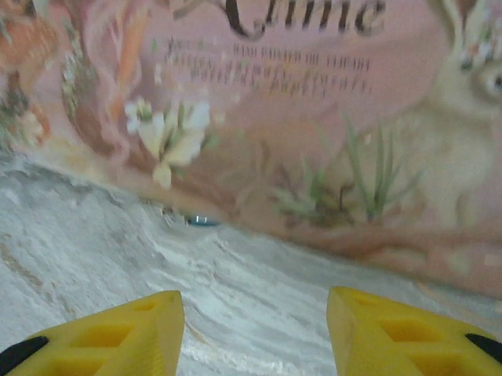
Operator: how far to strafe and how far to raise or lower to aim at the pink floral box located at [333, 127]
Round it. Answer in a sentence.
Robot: Getting the TCP in line with the pink floral box located at [333, 127] takes 2 cm right and 5 cm up.
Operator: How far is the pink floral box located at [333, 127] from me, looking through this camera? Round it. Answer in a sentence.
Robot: The distance between the lens and the pink floral box located at [333, 127] is 9 cm.
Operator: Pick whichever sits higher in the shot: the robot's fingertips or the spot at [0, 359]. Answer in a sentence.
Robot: The robot's fingertips are higher in the shot.
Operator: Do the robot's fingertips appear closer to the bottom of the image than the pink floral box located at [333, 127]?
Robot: Yes.
